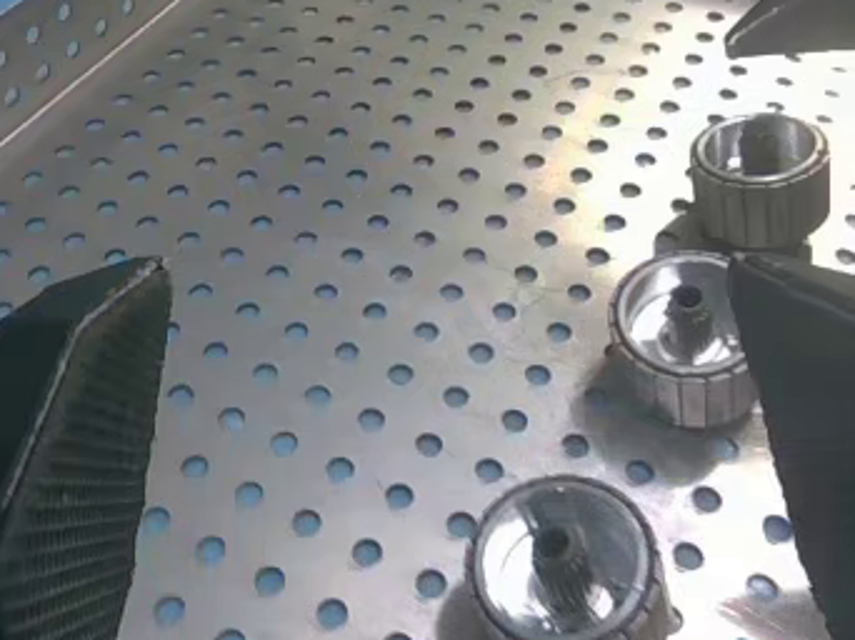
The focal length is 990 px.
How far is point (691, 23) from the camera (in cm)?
34.5
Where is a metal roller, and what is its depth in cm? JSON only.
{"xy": [758, 166], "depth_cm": 25.7}
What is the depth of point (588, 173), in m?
0.293
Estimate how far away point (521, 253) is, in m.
0.271
